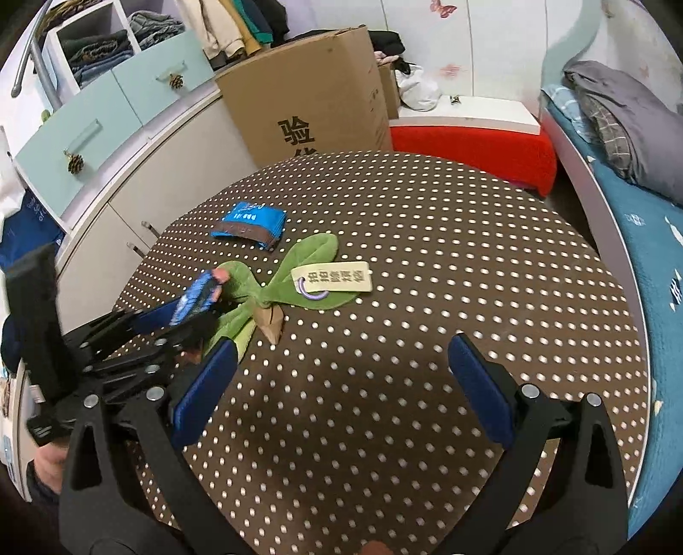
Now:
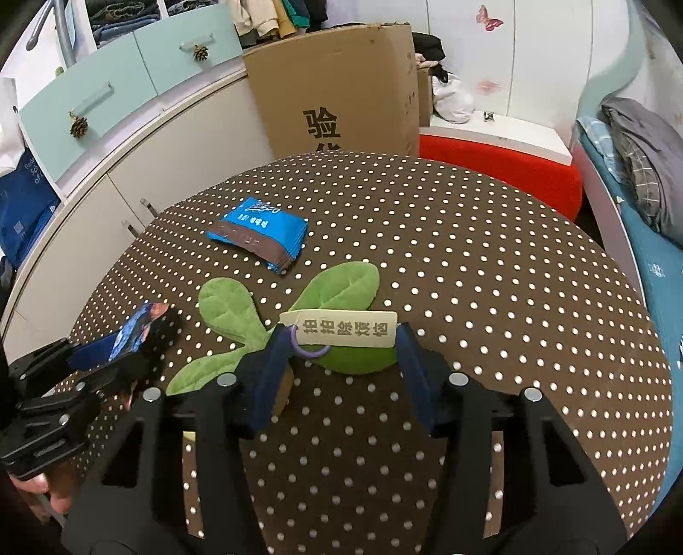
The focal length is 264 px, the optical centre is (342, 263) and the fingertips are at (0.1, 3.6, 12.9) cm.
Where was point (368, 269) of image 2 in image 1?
[329, 237]
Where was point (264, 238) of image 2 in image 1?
[255, 226]
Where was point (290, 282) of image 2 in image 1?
[276, 255]
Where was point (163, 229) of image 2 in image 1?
[173, 238]
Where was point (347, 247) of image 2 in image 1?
[315, 225]
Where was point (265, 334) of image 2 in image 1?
[262, 292]
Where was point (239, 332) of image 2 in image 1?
[243, 294]
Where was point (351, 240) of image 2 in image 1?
[318, 220]
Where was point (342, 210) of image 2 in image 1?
[311, 200]
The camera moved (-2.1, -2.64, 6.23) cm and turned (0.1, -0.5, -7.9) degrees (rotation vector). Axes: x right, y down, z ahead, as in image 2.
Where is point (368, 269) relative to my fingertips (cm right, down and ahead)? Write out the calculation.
In image 1: (329, 237)
Lens distortion: small
Without the rotation = (329, 237) rotated by (-0.1, 0.5, 7.9) degrees = (335, 236)
Shift in x = 335 - 368 = -33 px
Pixels from centre = 335 - 342 = -7 px
Depth = (focal length × move right - pixels from centre × move ahead) / shift = (264 × (-2.1) - (-7) × 6.23) / (-33) = (-554.4 - (-43.61)) / (-33) = -510.79 / (-33) = 15.5 cm
Right of the camera = (x - centre x) × depth / focal length = (368 - 342) × 15.5 / 264 = 1.5 cm
Down from the camera = (y - centre y) × depth / focal length = (269 - 263) × 15.5 / 264 = 0.4 cm
From the fingertips = (right, down, depth) - fingertips = (1.5, 0.4, 15.5) - (0.1, 3.6, 12.9) = (1.4, -3.2, 2.6) cm
If I closed now, would that point be between the fingertips? no
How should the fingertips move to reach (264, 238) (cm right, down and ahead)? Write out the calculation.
In image 1: (255, 226)
Lens distortion: small
Without the rotation = (255, 226) rotated by (-0.1, 0.5, 7.9) degrees = (263, 215)
Shift in y = 215 - 238 = -23 px
Pixels from centre = 215 - 263 = -48 px
Depth = (focal length × move down - pixels from centre × move ahead) / shift = (264 × (-2.64) - (-48) × 6.23) / (-23) = (-696.96 - (-299.04)) / (-23) = -397.92 / (-23) = 17.3 cm
Right of the camera ≈ -5.3 cm
Down from the camera ≈ -1.7 cm
From the fingertips = (right, down, depth) - fingertips = (-5.3, -1.7, 17.3) - (0.1, 3.6, 12.9) = (-5.4, -5.3, 4.4) cm
If I closed now, would that point be between the fingertips? no
